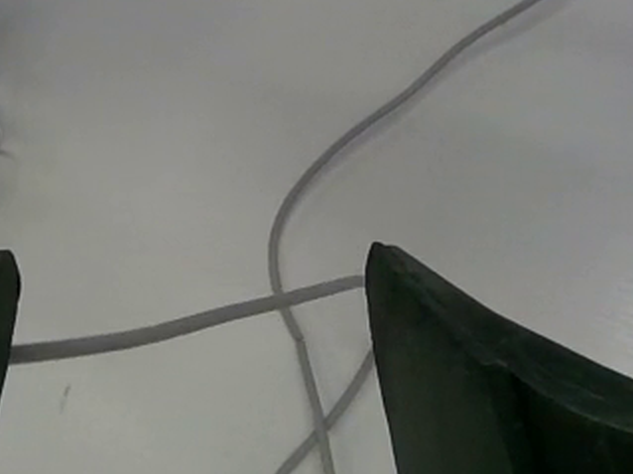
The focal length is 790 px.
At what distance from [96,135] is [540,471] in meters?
0.37

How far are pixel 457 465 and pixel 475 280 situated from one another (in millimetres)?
224

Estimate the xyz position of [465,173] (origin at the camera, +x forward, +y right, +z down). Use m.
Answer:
(0.337, 0.061, -0.027)

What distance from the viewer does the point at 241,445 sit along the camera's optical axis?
32.9 cm

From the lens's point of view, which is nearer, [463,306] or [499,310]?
[463,306]

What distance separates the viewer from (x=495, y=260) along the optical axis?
321 mm

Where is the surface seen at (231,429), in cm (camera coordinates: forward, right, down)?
(33.2, -3.6, 8.0)

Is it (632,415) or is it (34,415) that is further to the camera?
(34,415)

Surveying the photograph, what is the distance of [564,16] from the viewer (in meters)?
0.35

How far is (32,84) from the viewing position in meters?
0.44

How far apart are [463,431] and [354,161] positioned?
262 mm

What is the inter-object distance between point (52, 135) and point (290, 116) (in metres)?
0.14

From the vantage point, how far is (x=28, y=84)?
1.444 feet

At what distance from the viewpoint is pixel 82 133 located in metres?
0.41

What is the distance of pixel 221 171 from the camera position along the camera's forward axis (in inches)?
14.81

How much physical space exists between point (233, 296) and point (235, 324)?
13mm

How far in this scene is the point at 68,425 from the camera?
357 mm

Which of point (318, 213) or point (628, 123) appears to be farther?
point (318, 213)

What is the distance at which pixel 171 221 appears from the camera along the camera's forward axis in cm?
37.6

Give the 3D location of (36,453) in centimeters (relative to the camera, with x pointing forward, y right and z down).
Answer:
(35.8, -12.9, 10.0)

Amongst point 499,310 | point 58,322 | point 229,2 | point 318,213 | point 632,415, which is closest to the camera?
point 632,415

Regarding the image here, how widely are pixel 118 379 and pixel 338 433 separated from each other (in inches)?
4.18

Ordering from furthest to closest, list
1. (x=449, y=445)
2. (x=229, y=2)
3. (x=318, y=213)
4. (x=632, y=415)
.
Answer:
(x=229, y=2) → (x=318, y=213) → (x=449, y=445) → (x=632, y=415)
